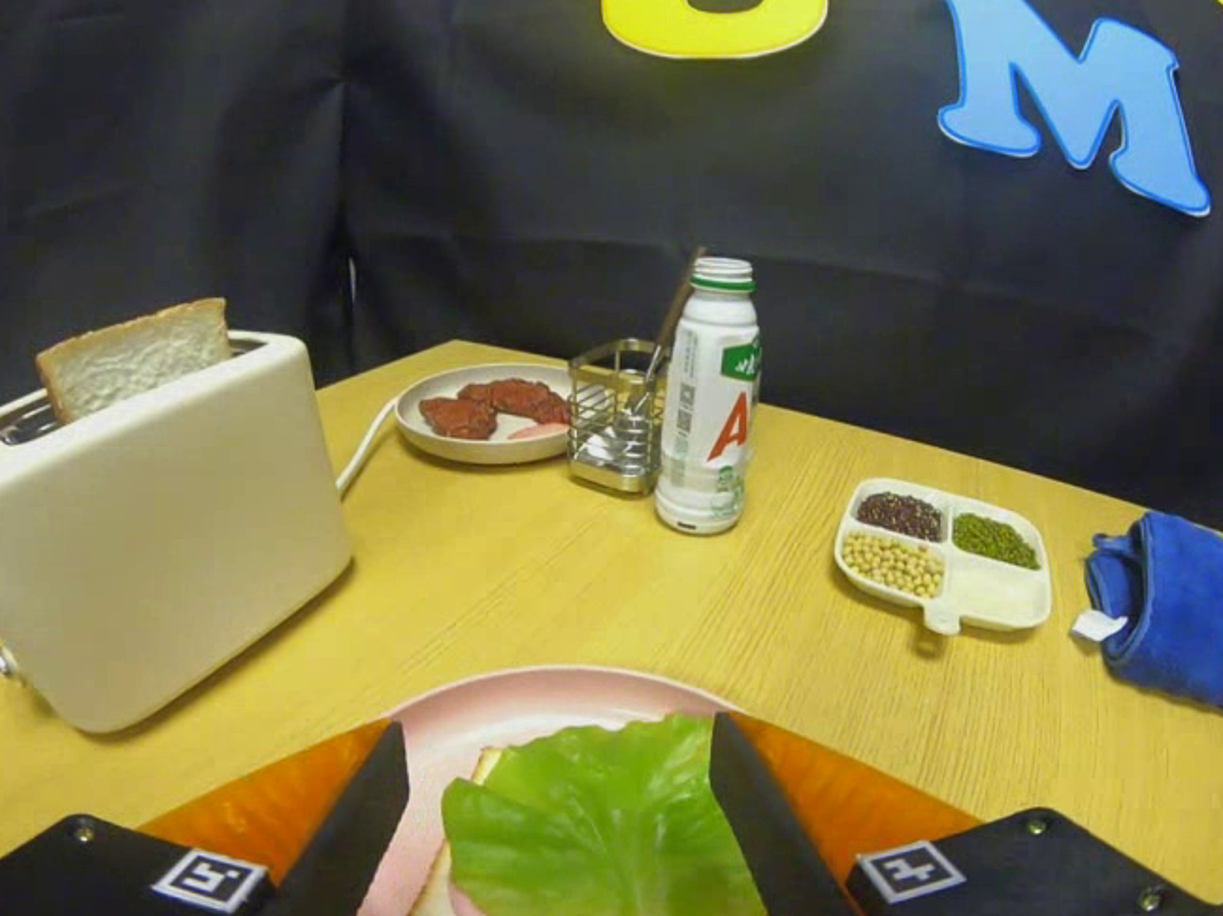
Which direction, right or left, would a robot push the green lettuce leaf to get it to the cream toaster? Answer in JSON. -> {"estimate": "left"}
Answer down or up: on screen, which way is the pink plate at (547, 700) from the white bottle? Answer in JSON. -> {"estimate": "down"}
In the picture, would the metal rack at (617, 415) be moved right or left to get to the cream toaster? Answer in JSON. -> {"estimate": "left"}
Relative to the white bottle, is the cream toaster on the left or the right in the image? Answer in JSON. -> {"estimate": "left"}
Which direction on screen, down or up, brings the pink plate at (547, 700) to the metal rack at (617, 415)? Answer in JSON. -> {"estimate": "up"}
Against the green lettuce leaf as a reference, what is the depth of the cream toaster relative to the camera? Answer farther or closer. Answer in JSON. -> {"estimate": "farther"}
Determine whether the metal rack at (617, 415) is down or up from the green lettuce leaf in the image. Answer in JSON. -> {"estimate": "up"}
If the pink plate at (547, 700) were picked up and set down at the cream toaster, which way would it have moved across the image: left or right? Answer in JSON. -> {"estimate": "left"}
